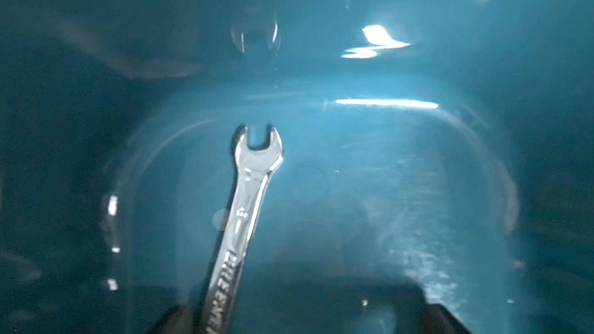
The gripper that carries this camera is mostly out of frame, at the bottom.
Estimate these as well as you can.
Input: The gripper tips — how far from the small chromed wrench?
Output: 5.0 cm, roughly.
